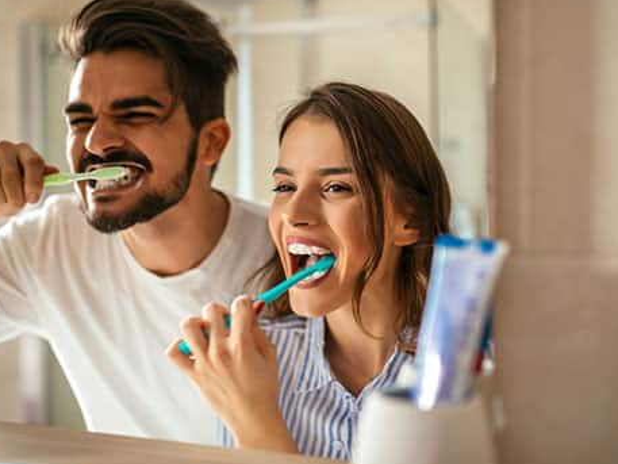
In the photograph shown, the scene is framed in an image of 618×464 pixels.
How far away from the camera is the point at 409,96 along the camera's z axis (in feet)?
2.21

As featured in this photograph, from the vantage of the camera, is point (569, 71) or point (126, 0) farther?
point (126, 0)

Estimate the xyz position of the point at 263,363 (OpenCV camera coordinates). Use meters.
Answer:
(-0.04, 0.11, 0.70)

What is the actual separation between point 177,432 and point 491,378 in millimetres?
306

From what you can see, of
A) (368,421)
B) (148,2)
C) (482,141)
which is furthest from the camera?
(148,2)

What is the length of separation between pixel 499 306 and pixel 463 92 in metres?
0.17

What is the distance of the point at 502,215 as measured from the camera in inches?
24.6

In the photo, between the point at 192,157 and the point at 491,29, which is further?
the point at 192,157

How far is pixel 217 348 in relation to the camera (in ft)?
2.31

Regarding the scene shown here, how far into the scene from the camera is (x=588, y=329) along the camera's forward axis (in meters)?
0.61

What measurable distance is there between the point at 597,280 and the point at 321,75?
29 centimetres

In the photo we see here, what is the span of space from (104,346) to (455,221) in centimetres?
38

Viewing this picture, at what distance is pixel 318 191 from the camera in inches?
26.9

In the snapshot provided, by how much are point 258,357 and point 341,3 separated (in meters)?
0.32

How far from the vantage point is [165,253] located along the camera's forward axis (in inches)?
31.4

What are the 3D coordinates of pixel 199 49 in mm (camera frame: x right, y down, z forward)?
(-103, -172, 756)

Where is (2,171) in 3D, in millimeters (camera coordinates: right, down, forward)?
(-318, -63, 830)

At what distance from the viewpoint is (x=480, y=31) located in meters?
0.63

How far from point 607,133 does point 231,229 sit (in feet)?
1.12

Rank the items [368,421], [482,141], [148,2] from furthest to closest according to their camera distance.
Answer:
1. [148,2]
2. [482,141]
3. [368,421]

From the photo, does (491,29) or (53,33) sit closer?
(491,29)

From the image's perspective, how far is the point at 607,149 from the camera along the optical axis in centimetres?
61

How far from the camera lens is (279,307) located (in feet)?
2.35
